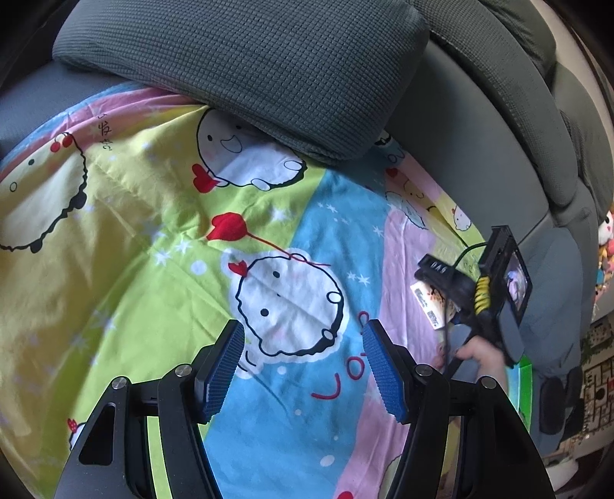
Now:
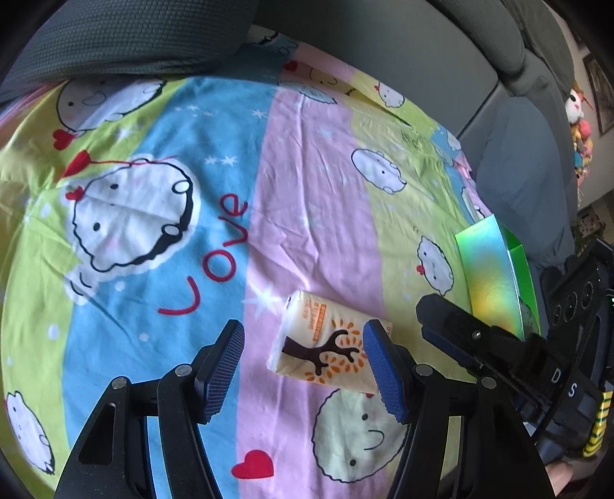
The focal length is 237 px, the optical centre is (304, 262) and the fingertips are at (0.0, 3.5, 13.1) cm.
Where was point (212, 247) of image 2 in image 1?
[352, 353]
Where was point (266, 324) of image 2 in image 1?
[373, 410]
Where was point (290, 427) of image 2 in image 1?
[371, 476]
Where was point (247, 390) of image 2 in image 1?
[357, 451]
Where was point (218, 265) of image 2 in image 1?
[354, 367]
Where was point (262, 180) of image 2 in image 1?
[384, 303]
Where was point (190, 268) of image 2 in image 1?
[339, 367]
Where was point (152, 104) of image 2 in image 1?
[300, 190]
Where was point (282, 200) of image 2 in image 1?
[394, 322]
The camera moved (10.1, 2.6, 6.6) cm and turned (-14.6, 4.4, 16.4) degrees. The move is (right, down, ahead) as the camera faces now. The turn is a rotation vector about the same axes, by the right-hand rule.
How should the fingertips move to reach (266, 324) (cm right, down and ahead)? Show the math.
Same point in image 1: (373, 410)
Lens distortion: too large to triangulate
Estimated depth ≈ 14.5 cm
Right of the camera = (x − centre x) × depth / focal length = (266 − 304) × 14.5 / 237 = -2.3 cm
Down from the camera = (y − centre y) × depth / focal length = (324 − 262) × 14.5 / 237 = 3.8 cm
From the fingertips = (right, down, depth) − fingertips = (-2.3, 3.8, 14.5) − (0.0, 3.5, 13.1) = (-2.3, 0.3, 1.4) cm
Between the fingers? maybe
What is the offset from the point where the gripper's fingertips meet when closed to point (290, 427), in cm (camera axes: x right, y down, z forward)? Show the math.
Same point in image 1: (371, 476)
Lens distortion: too large to triangulate
Estimated depth ≈ 12.1 cm
Right of the camera ≈ -0.9 cm
Down from the camera ≈ 10.2 cm
From the fingertips = (right, down, depth) − fingertips = (-0.9, 10.2, 12.1) − (0.0, 3.5, 13.1) = (-0.9, 6.7, -1.0) cm
Between the fingers? no
